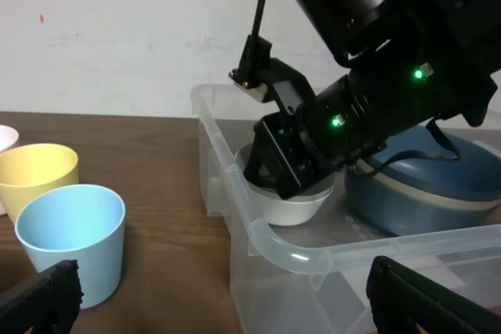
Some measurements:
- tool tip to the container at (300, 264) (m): 0.07
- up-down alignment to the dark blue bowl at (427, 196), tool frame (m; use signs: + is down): 0.09
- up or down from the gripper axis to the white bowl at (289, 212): down
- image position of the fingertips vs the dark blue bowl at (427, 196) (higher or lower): lower
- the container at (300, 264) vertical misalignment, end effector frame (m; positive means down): 0.04
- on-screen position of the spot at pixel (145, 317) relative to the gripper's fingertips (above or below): below
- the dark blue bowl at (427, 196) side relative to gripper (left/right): right
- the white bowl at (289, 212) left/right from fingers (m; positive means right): 0.08
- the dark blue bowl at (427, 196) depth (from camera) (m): 0.31
